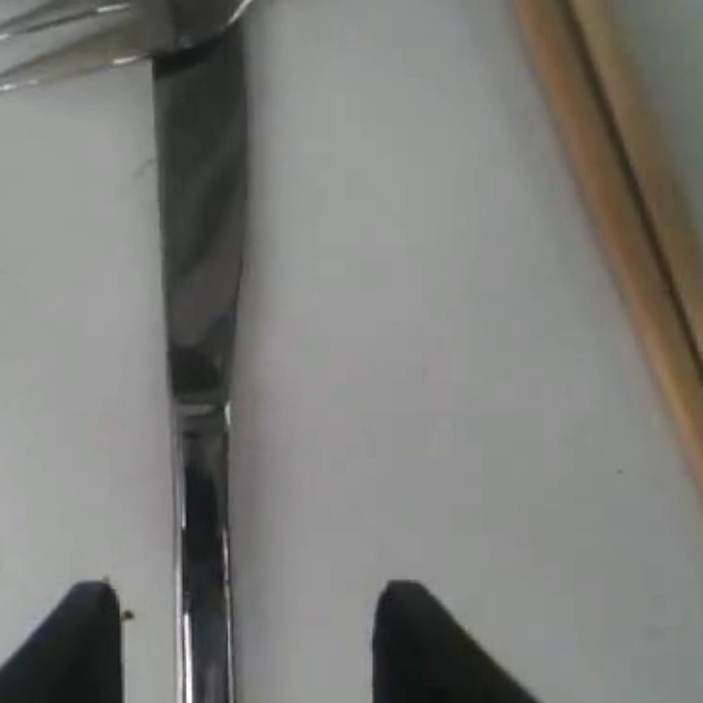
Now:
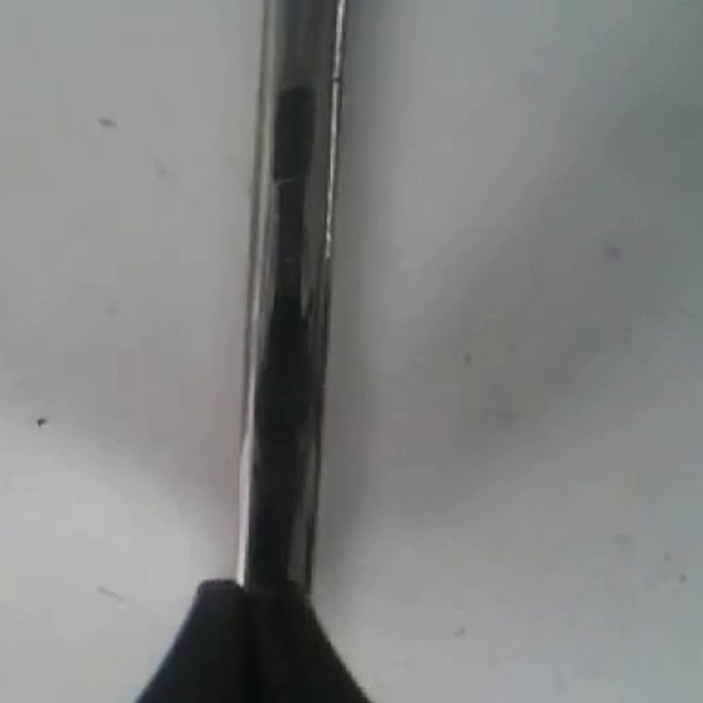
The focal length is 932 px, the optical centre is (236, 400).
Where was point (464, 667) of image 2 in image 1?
out of view
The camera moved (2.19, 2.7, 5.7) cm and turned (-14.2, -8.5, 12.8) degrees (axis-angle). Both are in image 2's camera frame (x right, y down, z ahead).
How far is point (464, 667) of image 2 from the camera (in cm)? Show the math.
Match in image 1: out of view, so can't triangulate
Depth ~ 13.7 cm
